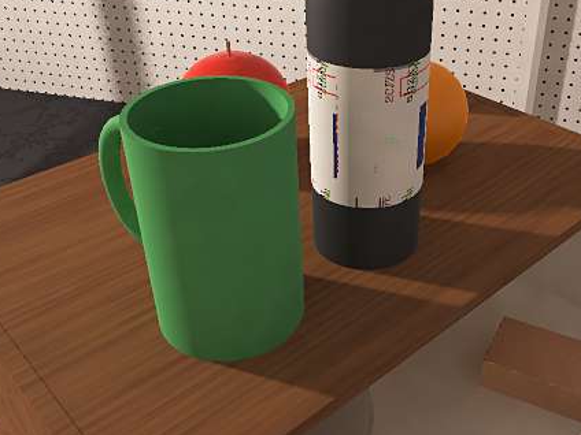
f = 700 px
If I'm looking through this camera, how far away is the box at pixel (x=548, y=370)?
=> About 17.4 inches
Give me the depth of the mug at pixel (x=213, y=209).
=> About 11.0 inches
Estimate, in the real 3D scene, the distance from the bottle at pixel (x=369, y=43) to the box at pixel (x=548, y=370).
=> About 10.2 inches
